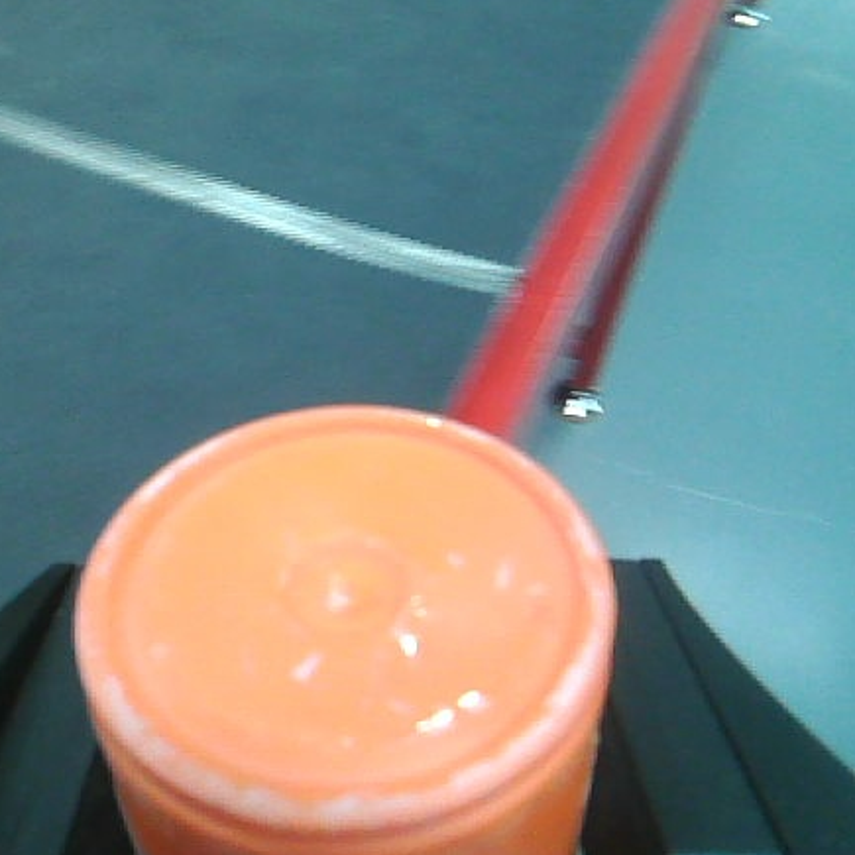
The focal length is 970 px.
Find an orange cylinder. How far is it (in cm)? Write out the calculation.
Position in the image: (346, 608)
Opposite edges: (75, 634), (612, 634)
Span in the image = 612 - 75 = 537 px
Physical span ~ 4.6 cm
Distance = focal length * physical span / span in the image = 970 * 4.6 / 537 = 8.3 cm
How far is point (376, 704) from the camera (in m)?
0.077
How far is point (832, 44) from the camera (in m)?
2.314
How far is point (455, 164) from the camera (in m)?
0.653
